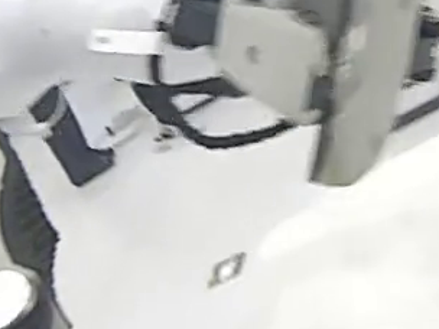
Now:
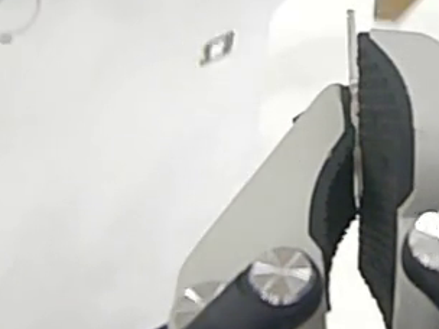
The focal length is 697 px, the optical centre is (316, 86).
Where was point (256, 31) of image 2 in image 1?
[268, 252]
